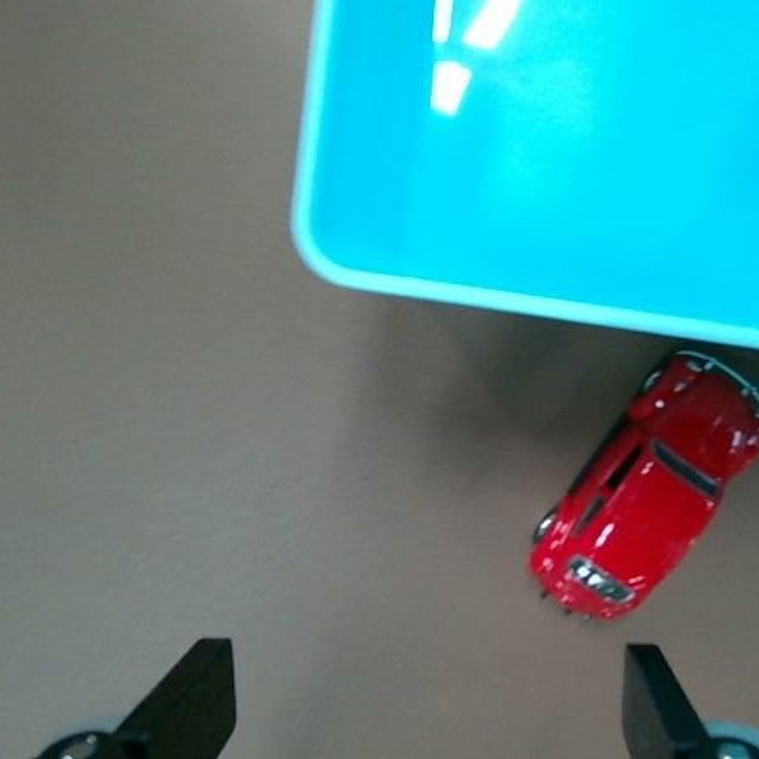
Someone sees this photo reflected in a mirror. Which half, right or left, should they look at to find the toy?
Left.
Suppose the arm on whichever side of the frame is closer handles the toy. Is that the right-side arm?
Yes.
